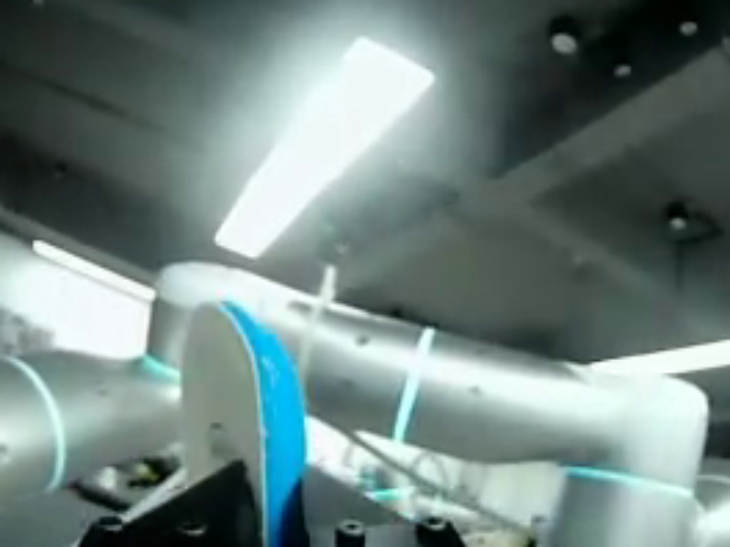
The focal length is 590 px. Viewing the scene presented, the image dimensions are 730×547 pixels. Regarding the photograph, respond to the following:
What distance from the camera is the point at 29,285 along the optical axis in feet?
14.226

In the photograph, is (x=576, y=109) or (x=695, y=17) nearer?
(x=695, y=17)

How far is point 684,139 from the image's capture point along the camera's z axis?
2.308m

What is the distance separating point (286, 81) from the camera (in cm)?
267.3

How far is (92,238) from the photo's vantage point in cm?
425.0

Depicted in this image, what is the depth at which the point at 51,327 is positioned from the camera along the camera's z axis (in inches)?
171.48

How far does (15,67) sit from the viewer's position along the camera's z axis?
2937 millimetres

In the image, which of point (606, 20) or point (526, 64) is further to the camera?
point (526, 64)

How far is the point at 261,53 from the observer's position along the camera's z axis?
2.527 meters

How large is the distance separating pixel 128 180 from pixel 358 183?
1806mm

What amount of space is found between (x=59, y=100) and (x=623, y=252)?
3.573m

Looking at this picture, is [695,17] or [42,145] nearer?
[695,17]

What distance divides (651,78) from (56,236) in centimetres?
417.0

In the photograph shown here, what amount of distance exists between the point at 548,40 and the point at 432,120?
760mm

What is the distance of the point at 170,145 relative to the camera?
11.199ft

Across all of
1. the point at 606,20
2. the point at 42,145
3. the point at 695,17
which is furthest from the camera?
the point at 42,145

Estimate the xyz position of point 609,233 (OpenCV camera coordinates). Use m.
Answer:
(1.393, -0.217, 3.107)

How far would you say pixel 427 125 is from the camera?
274.4cm

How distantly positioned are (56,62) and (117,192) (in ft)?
4.841

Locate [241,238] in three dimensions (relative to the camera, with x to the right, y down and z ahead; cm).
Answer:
(-69.2, -19.5, 325.4)

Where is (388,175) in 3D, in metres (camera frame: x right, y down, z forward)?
(0.134, -0.530, 3.157)

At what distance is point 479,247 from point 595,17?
186.1 centimetres

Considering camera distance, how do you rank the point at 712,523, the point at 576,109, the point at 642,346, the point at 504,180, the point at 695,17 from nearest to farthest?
the point at 712,523, the point at 695,17, the point at 576,109, the point at 504,180, the point at 642,346
